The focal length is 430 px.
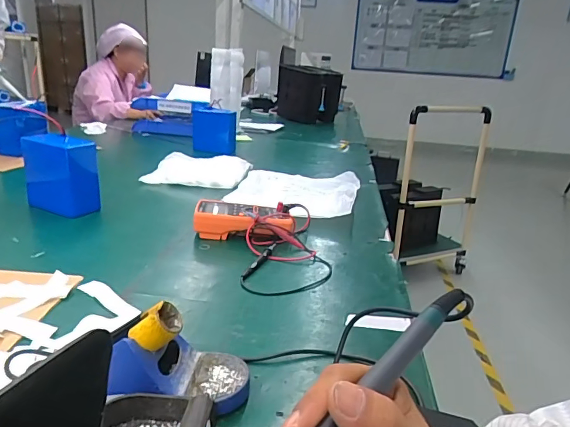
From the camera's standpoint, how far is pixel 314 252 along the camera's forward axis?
2.490 ft

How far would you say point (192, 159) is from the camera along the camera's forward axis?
4.042ft

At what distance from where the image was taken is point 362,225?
88.9 centimetres

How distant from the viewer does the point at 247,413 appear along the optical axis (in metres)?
0.410

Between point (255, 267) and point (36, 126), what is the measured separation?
828mm

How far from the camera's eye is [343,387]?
206mm

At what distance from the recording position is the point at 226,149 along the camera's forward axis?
156.5 cm

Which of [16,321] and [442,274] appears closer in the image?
[16,321]

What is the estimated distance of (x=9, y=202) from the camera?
0.892 metres

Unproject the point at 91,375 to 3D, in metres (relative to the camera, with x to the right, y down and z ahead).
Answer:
(-0.131, 0.110, 0.293)

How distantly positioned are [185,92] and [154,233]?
1.047 metres

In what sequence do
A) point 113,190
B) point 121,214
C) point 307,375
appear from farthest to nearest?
point 113,190, point 121,214, point 307,375

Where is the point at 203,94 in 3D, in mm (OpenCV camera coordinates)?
(-320, -468, 1707)

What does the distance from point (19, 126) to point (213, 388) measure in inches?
40.11

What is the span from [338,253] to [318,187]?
13.94 inches

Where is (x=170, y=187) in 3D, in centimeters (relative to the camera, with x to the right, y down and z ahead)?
(-27.9, -6.4, 106.0)

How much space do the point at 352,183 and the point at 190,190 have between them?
0.404m

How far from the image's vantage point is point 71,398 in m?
0.288

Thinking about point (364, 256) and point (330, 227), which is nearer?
point (364, 256)

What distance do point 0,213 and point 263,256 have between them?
0.531 m

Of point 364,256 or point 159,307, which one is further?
point 364,256

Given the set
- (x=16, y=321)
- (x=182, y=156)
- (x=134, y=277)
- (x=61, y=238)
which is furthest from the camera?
(x=182, y=156)

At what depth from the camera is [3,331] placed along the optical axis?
0.492 m
